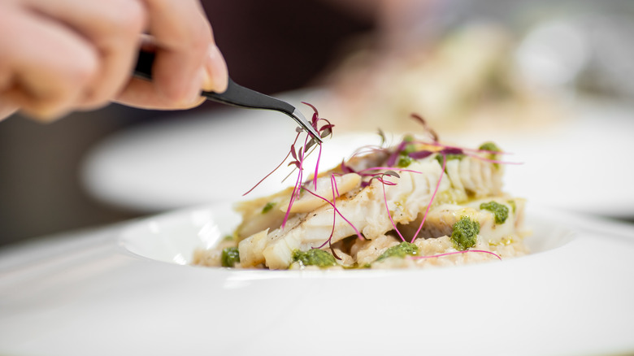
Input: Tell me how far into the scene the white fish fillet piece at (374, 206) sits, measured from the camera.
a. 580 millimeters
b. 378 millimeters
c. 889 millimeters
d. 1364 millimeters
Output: b
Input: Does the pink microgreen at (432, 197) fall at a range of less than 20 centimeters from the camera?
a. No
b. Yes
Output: a
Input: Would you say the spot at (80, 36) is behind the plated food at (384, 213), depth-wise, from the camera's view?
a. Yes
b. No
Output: b
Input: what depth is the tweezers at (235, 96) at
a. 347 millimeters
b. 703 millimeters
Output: a
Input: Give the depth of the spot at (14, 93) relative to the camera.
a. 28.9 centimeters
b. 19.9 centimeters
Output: a
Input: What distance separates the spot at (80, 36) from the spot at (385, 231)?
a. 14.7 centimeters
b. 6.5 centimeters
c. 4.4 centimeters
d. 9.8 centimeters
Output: a
